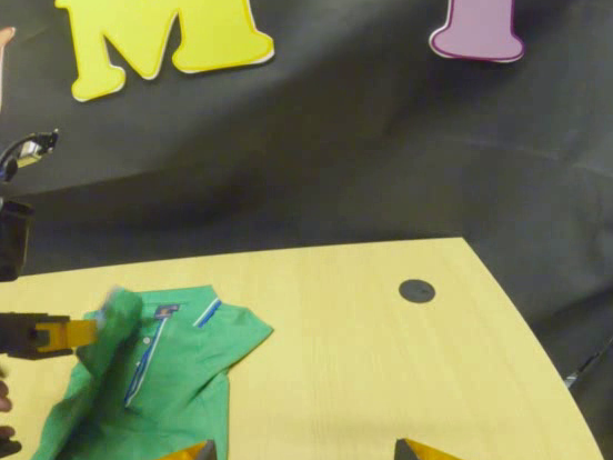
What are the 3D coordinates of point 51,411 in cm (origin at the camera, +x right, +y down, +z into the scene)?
(-31.5, 23.1, 29.6)

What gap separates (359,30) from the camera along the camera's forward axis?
41.6 centimetres

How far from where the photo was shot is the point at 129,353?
0.395 m

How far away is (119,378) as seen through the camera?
355 mm

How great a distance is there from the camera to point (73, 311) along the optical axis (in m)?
0.482

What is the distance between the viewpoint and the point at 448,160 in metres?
0.542

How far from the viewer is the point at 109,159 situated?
1.760 ft

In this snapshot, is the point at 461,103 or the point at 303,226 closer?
the point at 461,103

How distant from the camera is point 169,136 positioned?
52.0 centimetres

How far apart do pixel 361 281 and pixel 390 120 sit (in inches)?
11.08

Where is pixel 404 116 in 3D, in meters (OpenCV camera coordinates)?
(0.145, -0.200, 0.502)

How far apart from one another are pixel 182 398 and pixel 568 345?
71.6cm

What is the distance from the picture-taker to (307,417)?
0.317m

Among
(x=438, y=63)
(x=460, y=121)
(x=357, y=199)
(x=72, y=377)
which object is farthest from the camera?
(x=357, y=199)

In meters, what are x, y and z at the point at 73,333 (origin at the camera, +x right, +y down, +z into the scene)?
(-0.223, 0.101, 0.274)

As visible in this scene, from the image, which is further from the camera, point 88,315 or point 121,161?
point 121,161

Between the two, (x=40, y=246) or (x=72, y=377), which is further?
(x=40, y=246)

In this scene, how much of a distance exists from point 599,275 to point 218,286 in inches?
25.20

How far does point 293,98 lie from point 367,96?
0.341 ft

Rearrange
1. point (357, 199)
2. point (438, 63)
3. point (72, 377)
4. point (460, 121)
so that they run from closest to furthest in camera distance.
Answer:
point (72, 377) → point (438, 63) → point (460, 121) → point (357, 199)

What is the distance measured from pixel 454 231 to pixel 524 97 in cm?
31.1

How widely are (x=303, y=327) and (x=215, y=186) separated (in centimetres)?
30.2

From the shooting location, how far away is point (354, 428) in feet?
0.989
